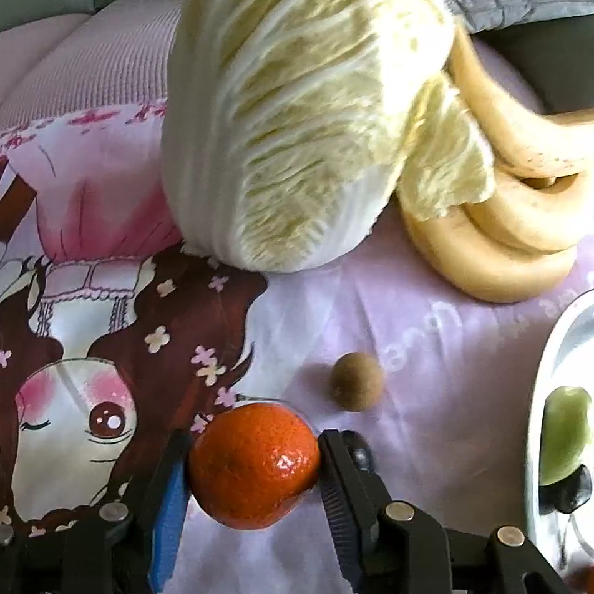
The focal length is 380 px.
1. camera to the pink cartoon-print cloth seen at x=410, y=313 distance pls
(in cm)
The range from the camera to the pink cartoon-print cloth seen at x=410, y=313 is 19.4cm.
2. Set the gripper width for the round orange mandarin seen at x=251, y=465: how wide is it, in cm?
The width of the round orange mandarin seen at x=251, y=465 is 4.0cm.
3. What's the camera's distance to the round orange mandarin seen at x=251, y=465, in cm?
From where the picture was taken, the round orange mandarin seen at x=251, y=465 is about 9.9cm away.
